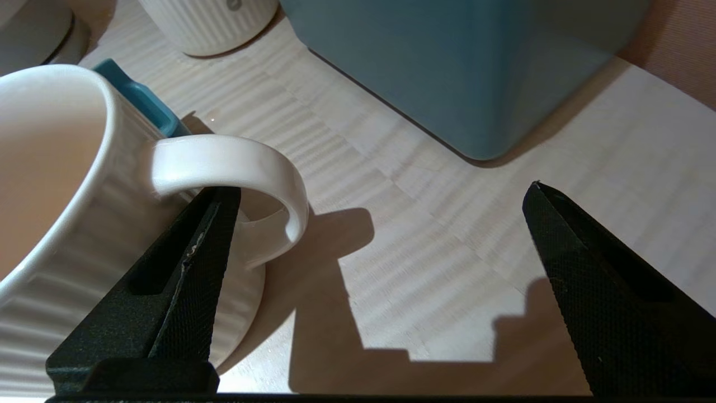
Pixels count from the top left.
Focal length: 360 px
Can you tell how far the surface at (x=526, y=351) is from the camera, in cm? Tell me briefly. Around 12.5 cm.
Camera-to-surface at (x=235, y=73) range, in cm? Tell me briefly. Roughly 24.1 cm from the viewpoint.
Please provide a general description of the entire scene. A white ribbed mug lies at the left of a pale, wood-grained surface, with one black gripper finger beside its handle and the other finger at the right. A blue-green, box-like object stands towards the top, near a white ribbed container. A smaller blue-green item is partly visible behind the mug, and brown areas appear at the upper edges.
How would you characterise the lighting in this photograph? Strong directional light casts distinct dark shadows across the pale surface.
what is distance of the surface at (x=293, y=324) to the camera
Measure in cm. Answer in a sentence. The camera is 15.0 cm from the surface at (x=293, y=324).
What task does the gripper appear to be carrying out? The gripper appears to be positioned to grasp a white mug by its handle.
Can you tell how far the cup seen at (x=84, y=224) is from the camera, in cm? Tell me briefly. Roughly 8.3 cm.
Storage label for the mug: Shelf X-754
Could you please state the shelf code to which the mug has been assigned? Shelf X-754
